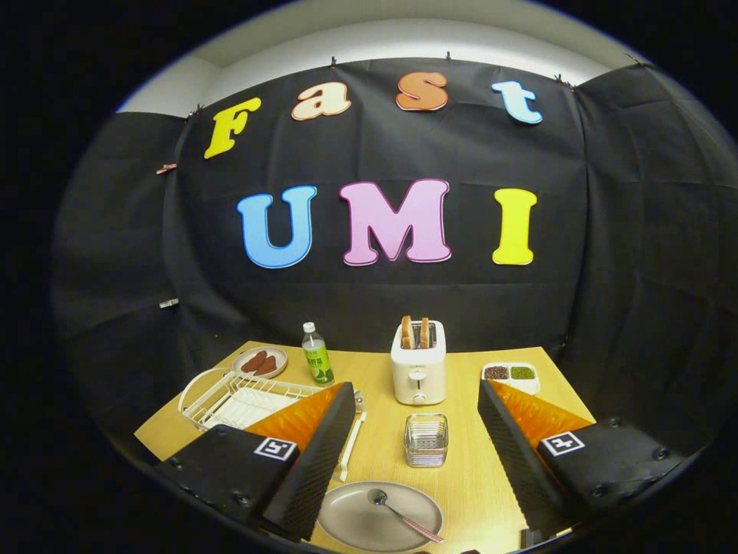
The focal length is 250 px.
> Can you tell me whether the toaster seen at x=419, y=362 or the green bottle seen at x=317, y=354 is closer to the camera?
the toaster
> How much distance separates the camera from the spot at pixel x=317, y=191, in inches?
31 inches
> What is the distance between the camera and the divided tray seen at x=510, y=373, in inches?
22 inches
